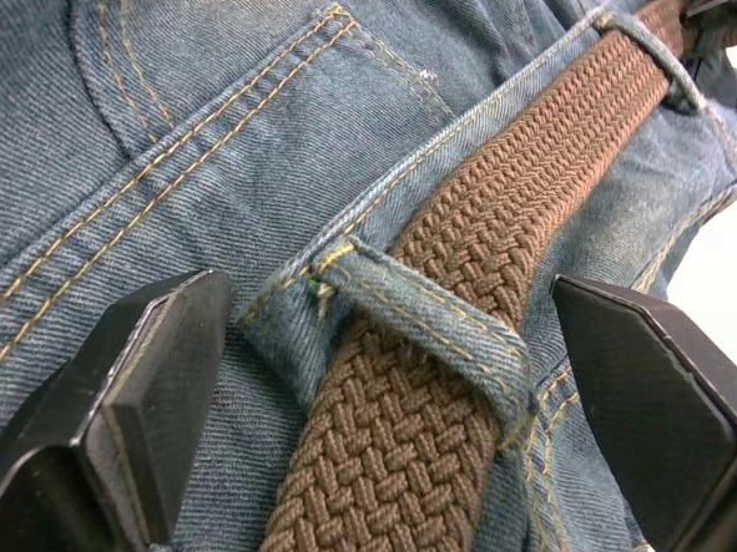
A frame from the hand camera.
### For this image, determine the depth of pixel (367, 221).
Approximately 0.104 m.

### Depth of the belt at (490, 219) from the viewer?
Approximately 0.107 m.

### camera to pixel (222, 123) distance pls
Approximately 0.108 m.

